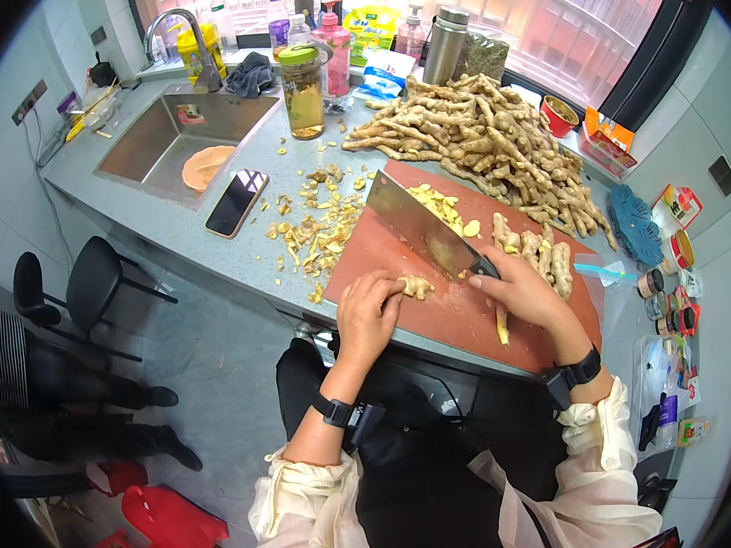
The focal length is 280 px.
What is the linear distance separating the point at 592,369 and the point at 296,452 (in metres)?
0.399

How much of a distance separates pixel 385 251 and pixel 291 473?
1.173 feet

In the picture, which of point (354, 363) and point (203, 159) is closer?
point (354, 363)

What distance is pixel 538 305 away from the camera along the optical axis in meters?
0.274

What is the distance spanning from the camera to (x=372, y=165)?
534 millimetres

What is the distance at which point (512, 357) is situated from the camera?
388mm

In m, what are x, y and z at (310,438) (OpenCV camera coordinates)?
(-0.074, 0.217, 0.319)

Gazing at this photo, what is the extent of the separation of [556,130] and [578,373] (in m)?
0.594

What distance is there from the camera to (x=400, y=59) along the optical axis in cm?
57.0

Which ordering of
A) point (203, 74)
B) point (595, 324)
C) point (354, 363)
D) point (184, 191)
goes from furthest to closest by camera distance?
point (184, 191)
point (203, 74)
point (595, 324)
point (354, 363)

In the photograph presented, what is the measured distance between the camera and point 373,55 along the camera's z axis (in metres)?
0.577

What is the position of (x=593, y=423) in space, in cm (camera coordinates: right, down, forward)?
(30.4, 20.6, 24.2)

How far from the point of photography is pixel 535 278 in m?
0.287

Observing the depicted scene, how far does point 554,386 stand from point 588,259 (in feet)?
1.173

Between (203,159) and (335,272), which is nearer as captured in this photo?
(335,272)

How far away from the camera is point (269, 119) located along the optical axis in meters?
0.574

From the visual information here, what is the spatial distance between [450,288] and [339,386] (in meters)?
0.226

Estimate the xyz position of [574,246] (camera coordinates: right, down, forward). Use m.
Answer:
(0.434, -0.055, 0.463)

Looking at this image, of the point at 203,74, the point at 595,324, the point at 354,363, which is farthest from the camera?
the point at 203,74

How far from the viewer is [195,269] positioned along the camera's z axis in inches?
47.20

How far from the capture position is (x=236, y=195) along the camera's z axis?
481 mm

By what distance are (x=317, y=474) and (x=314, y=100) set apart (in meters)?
0.592
